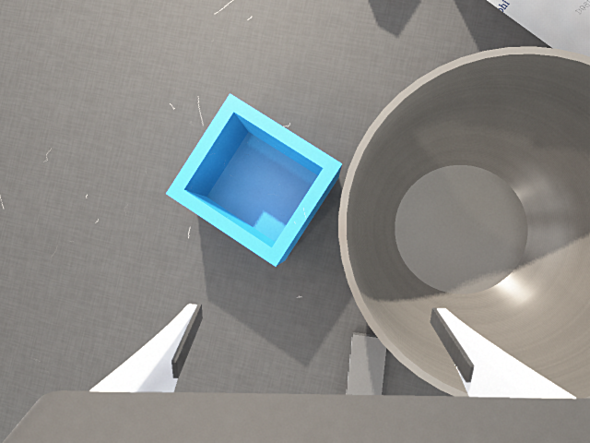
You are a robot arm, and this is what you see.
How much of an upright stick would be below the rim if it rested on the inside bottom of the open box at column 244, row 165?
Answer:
4.4 centimetres
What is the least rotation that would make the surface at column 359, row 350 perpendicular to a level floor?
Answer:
90°
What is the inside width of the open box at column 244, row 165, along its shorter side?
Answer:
5.5 centimetres
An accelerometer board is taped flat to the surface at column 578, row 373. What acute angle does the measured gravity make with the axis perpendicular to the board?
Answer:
85°
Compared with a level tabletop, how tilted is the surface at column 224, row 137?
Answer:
90°
